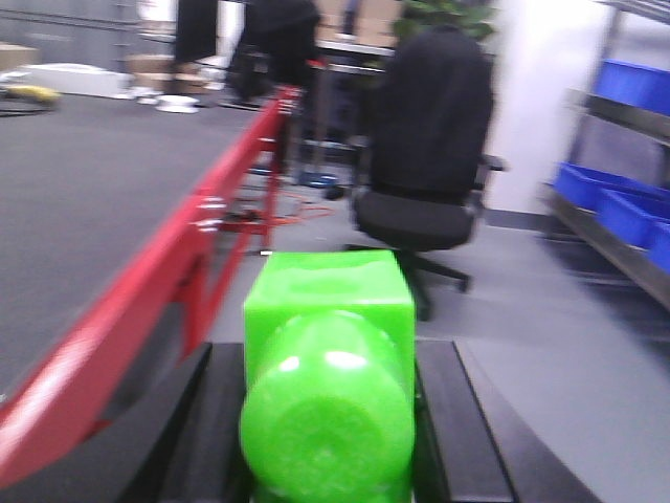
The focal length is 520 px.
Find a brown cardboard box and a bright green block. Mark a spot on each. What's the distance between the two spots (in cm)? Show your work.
Brown cardboard box: pixel (15, 57), depth ≈ 174.3 cm
Bright green block: pixel (327, 427), depth ≈ 7.9 cm
Offset in the image plane ≈ 119.5 cm
Depth offset = 174.3 − 7.9 = 166.4 cm
Distance = √(offset in the image plane² + depth offset²) = √(119.5² + 166.4²) = 204.9 cm
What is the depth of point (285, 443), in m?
0.080
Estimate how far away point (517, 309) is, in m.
2.192
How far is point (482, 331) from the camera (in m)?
2.015
